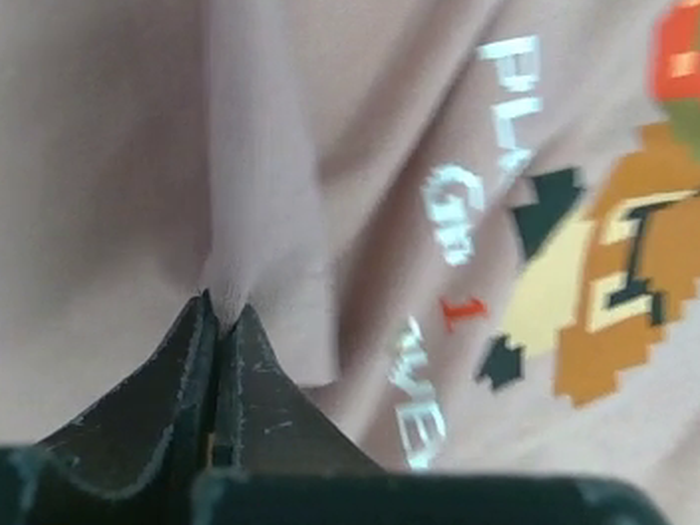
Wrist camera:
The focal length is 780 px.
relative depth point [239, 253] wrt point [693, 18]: -2.5 inches.
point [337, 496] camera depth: 1.3 inches.
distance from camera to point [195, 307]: 5.4 inches.
